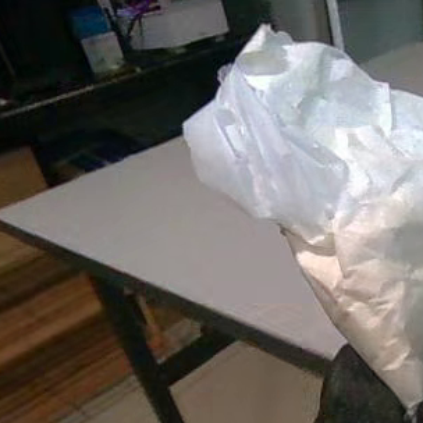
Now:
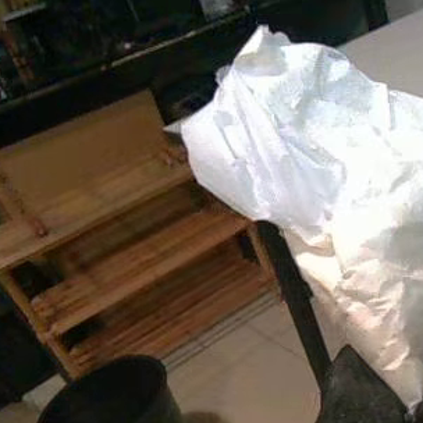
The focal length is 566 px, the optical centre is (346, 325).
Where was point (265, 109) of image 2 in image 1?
moved
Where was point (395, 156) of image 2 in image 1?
moved
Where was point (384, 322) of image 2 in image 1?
moved
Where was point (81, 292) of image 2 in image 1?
out of view
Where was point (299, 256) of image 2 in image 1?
on the gripper
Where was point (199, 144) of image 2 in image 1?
on the gripper
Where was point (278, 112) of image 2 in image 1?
moved
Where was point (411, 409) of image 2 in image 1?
on the gripper
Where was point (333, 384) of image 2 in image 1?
on the gripper
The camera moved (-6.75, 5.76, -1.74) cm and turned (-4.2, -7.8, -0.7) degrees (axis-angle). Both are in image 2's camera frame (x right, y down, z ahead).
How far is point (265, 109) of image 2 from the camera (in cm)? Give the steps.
In image 1: it moved, so can't triangulate
Depth by eye ≈ 8.7 cm
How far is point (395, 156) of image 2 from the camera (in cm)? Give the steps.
In image 1: it moved, so can't triangulate
Depth by eye ≈ 8.7 cm
